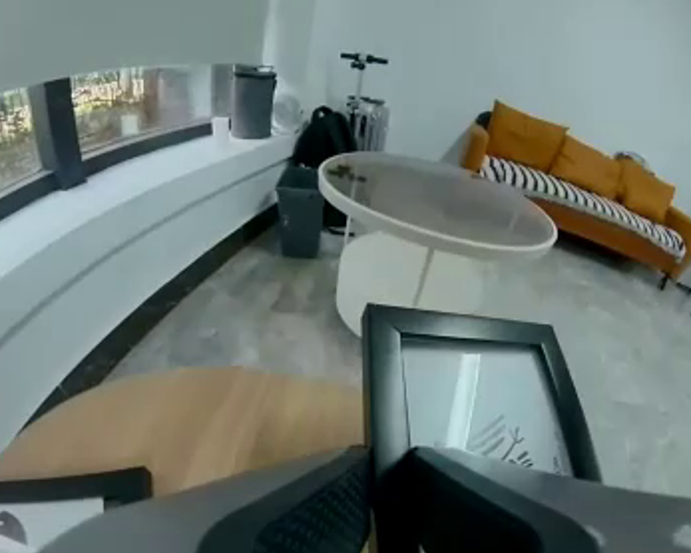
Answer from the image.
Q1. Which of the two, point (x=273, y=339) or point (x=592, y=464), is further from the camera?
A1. point (x=273, y=339)

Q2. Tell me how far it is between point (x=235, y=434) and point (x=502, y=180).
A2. 1.74 m

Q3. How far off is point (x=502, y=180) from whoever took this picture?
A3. 1.50 m

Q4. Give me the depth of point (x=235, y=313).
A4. 0.93 m

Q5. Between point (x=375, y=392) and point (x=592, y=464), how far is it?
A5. 0.12 m

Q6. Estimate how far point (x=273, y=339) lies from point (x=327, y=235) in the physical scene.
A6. 0.65 m

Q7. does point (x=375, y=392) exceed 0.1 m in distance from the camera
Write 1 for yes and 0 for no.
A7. 1

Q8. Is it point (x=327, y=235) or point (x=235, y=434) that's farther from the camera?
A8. point (x=327, y=235)

